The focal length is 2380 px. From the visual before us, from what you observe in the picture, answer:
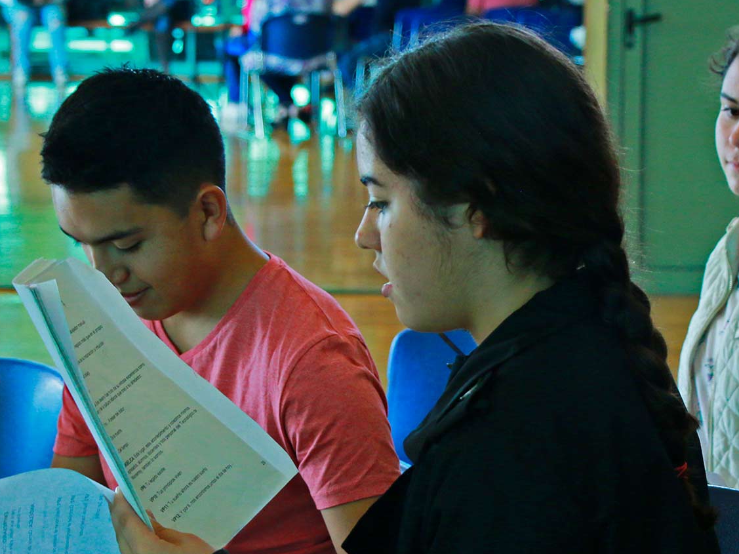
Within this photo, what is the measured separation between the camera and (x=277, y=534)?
8.29 feet

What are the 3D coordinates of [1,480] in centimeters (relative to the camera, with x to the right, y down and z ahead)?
(-33, 18, 214)

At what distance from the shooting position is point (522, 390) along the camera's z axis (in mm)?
1618

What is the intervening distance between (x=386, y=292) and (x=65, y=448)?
1121 millimetres

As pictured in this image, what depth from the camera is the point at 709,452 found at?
3580 millimetres

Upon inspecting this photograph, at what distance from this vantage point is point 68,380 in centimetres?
180

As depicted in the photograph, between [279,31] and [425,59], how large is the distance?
11983 millimetres

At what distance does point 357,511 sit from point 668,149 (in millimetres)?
7088

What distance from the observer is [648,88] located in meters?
9.20

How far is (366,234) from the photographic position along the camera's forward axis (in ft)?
6.28

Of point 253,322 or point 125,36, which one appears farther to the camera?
point 125,36

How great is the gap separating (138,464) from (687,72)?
7.41 m

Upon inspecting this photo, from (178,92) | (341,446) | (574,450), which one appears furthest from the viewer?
(178,92)

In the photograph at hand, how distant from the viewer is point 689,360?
3792 millimetres

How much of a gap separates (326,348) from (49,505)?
411 mm

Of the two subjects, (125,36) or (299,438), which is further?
(125,36)

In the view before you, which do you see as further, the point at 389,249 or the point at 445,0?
the point at 445,0

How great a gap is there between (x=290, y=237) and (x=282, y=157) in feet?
11.5

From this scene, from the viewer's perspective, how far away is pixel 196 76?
12315mm

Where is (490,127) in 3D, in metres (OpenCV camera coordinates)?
(0.09, -0.11, 1.71)

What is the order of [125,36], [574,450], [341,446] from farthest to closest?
[125,36], [341,446], [574,450]

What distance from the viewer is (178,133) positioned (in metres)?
2.72

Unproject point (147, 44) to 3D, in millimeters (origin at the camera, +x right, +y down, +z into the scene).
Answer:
(-1084, -1135, 11598)
